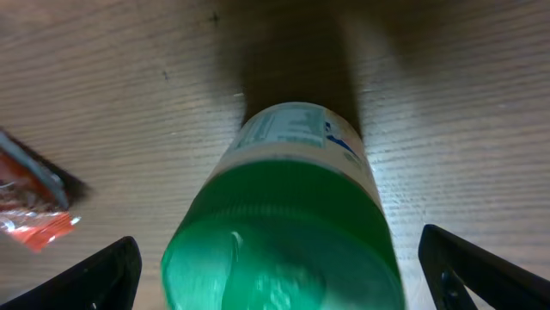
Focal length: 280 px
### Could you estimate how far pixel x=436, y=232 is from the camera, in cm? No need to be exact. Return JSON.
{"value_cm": 9}

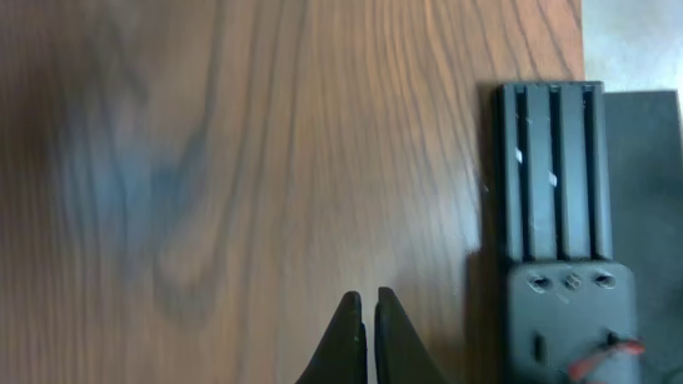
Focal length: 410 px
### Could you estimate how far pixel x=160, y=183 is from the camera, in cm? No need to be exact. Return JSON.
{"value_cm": 25}

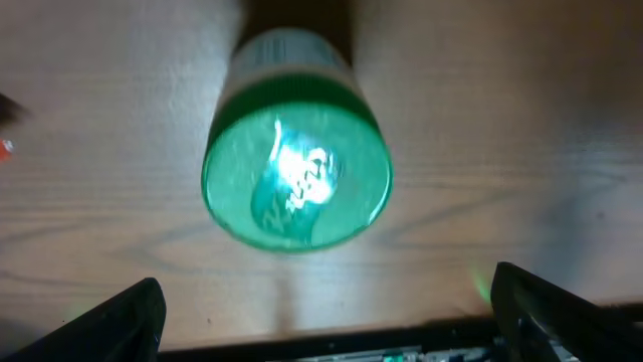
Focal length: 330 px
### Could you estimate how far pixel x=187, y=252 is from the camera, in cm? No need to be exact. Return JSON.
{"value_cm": 25}

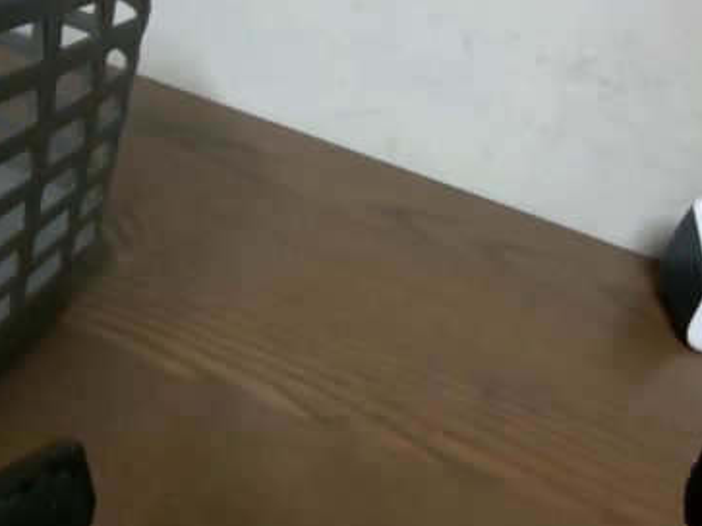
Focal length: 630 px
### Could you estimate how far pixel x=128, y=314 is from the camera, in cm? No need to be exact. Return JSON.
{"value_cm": 35}

